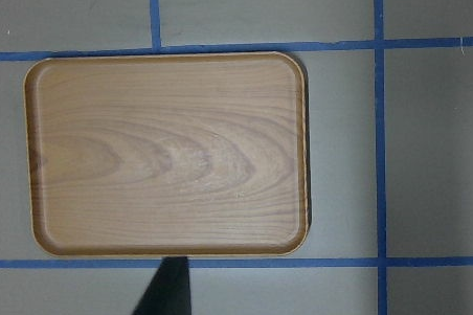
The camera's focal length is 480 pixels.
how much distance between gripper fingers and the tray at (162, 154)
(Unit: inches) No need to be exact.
16 inches
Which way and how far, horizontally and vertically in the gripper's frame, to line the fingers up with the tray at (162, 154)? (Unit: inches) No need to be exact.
6 inches left and 2 inches down
